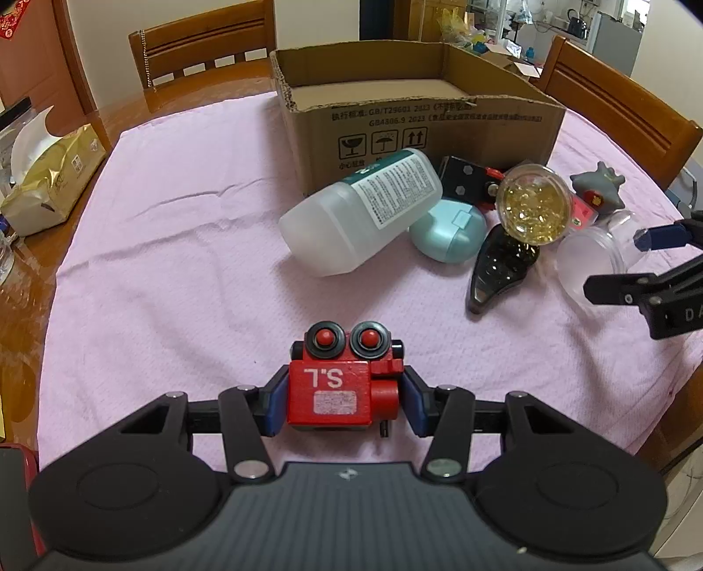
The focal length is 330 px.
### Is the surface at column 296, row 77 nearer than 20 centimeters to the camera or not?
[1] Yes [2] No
[2] No

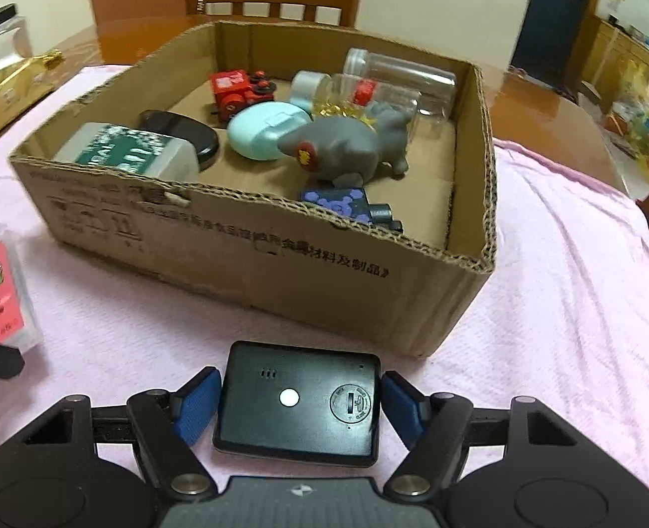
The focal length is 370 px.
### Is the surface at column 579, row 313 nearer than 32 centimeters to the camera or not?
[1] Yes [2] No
[1] Yes

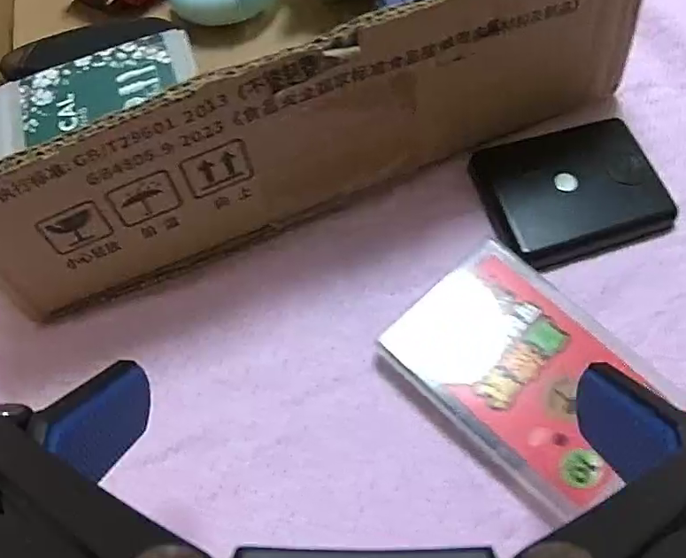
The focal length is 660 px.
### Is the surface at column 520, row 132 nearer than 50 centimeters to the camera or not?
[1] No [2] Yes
[2] Yes

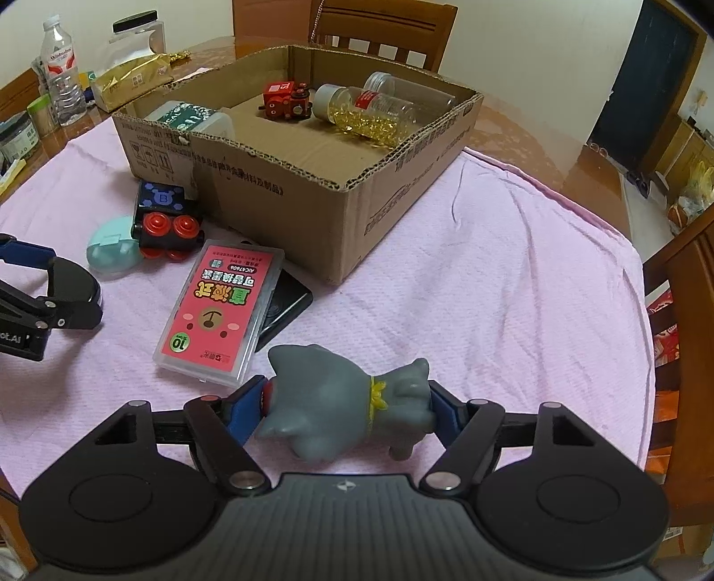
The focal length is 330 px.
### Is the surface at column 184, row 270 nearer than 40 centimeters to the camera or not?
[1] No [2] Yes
[2] Yes

